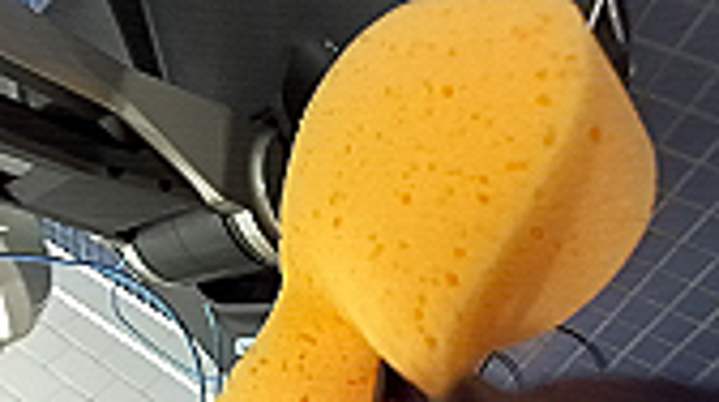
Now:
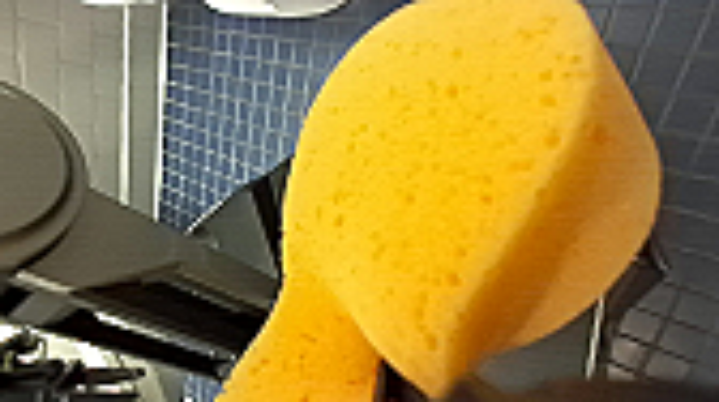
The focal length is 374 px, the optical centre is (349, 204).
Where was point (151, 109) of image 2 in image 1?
out of view
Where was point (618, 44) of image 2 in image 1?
out of view
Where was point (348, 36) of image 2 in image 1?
out of view
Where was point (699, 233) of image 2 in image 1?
[655, 70]
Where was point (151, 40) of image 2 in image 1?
out of view
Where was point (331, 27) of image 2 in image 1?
out of view
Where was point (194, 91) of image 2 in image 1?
out of view
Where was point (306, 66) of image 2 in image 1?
out of view
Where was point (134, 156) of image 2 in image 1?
out of view
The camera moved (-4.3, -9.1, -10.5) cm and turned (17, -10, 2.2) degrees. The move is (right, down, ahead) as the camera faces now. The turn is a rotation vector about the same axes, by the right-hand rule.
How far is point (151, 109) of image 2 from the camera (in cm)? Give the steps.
Match in image 1: out of view, so can't triangulate
Depth by eye ≈ 109.8 cm
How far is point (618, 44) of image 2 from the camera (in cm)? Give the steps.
Match in image 1: out of view, so can't triangulate
Depth by eye ≈ 53.1 cm
